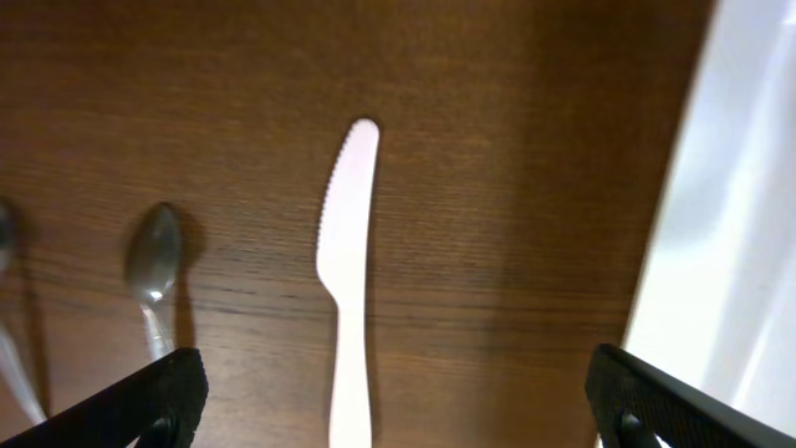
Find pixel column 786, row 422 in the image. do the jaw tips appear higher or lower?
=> In the image, the jaw tips appear higher than pixel column 786, row 422.
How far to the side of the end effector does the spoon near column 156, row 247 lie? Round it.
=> Around 11 cm to the left.
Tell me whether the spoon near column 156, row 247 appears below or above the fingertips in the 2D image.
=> The spoon near column 156, row 247 appears above the fingertips in the 2D image.
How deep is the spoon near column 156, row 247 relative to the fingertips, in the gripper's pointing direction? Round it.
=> Looks like 8 cm.
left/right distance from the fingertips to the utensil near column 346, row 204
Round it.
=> Just about 2 cm to the left.
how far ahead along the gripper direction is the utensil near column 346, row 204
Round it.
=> 9 cm from the fingertips.
